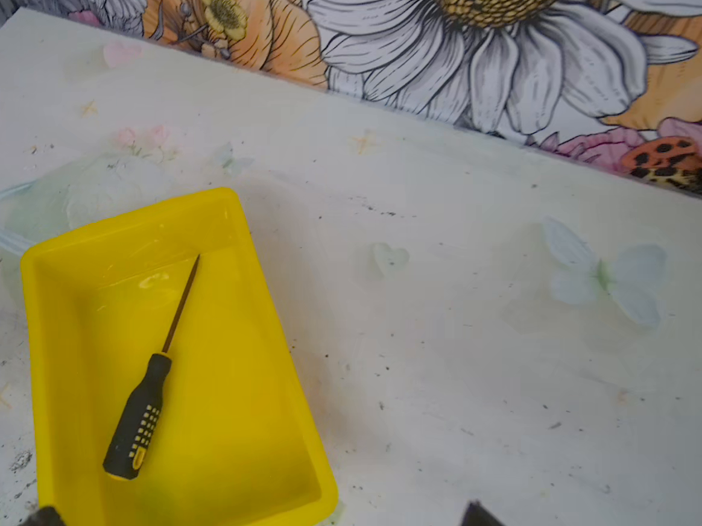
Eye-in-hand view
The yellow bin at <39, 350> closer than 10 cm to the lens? no
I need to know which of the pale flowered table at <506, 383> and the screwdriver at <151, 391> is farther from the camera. the pale flowered table
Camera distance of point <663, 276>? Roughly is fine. 43 cm
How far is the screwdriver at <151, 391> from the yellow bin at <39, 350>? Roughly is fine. 9 cm
